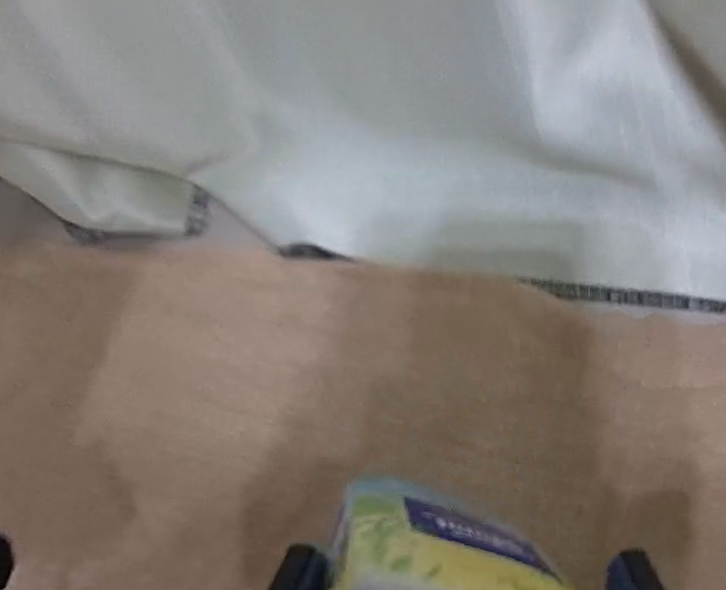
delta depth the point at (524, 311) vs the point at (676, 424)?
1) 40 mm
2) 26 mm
1)
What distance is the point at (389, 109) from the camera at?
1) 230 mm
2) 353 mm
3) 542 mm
1)
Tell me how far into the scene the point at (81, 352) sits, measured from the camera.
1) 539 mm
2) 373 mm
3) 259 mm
3)
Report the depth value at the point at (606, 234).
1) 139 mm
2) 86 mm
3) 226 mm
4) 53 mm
3)
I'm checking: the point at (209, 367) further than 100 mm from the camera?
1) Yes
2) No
1)
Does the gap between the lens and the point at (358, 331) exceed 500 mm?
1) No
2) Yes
1)
